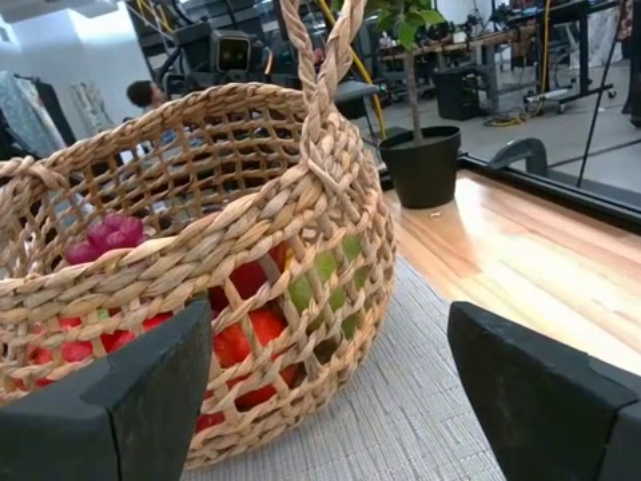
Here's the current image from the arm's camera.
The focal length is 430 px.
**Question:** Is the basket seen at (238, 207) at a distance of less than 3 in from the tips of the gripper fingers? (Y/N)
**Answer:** N

